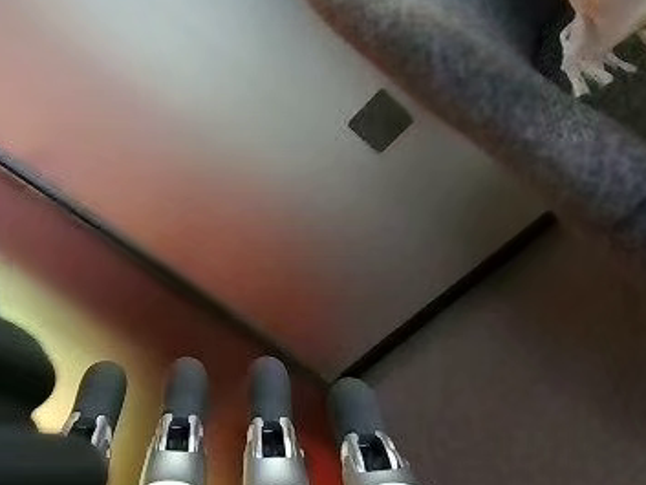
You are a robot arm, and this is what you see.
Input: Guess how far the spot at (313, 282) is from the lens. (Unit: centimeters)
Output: 117.1 cm.
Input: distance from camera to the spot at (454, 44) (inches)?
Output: 22.0 in.
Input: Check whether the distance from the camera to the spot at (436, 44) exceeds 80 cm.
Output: No.
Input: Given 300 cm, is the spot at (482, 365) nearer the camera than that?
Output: Yes.
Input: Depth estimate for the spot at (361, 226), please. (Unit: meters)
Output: 1.134 m.
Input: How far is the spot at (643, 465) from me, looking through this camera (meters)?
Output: 0.819 m.
